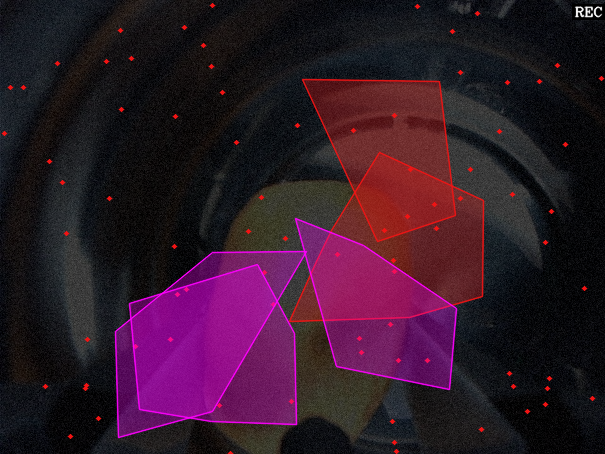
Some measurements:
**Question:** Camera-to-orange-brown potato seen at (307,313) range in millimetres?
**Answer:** Approx. 94 mm

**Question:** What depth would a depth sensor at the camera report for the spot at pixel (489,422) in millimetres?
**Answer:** Approx. 71 mm

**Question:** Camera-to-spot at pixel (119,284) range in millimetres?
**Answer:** Approx. 146 mm

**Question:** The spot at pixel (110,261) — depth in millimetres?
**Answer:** Approx. 143 mm

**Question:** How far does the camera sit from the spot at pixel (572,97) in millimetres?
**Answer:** Approx. 147 mm

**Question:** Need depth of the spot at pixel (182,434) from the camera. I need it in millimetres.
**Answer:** Approx. 93 mm

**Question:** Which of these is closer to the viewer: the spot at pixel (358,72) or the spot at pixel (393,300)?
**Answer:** The spot at pixel (393,300)

